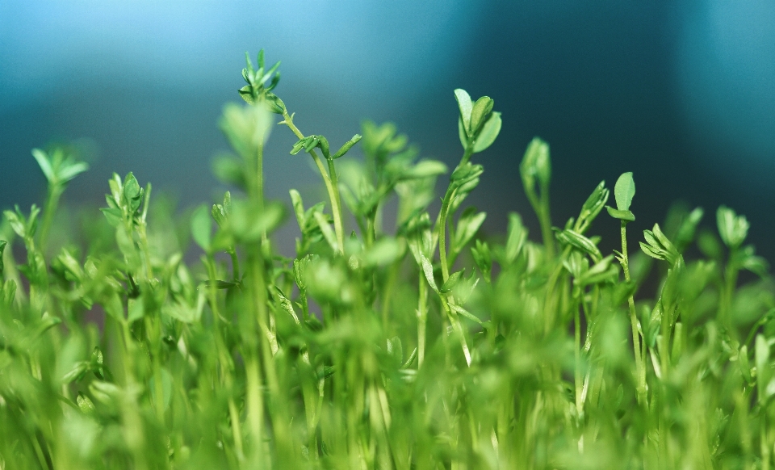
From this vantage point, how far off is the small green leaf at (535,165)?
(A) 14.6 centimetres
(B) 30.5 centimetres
A
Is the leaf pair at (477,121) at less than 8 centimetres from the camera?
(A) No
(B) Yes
A
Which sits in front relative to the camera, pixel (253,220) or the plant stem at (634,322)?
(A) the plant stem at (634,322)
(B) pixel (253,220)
B
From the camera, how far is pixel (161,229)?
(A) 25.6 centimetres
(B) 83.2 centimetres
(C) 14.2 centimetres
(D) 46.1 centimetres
C
